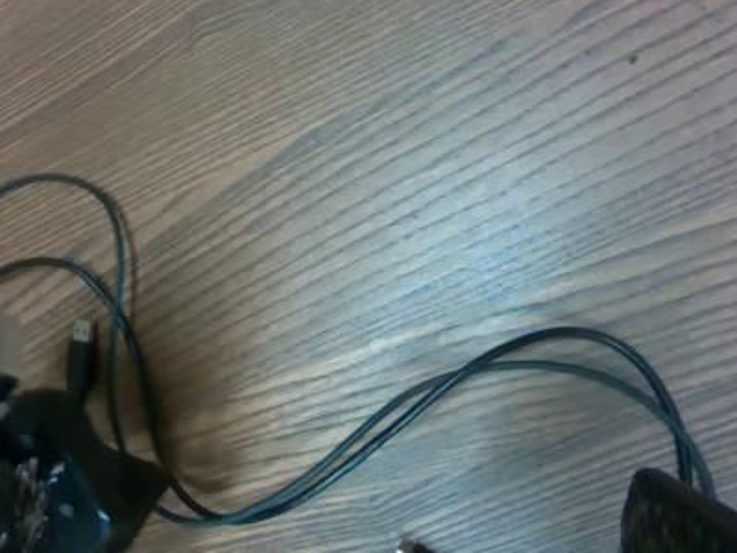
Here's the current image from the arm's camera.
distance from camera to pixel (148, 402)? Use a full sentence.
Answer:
Looking through the camera, pixel (148, 402) is about 13.3 inches away.
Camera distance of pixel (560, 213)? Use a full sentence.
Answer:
The z-distance from the camera to pixel (560, 213) is 11.8 inches.
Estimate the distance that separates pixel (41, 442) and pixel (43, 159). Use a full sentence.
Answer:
The real-world distance between pixel (41, 442) and pixel (43, 159) is approximately 8.7 inches.
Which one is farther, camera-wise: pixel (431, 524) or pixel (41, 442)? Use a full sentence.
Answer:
As for pixel (431, 524) and pixel (41, 442), the farther away is pixel (431, 524).
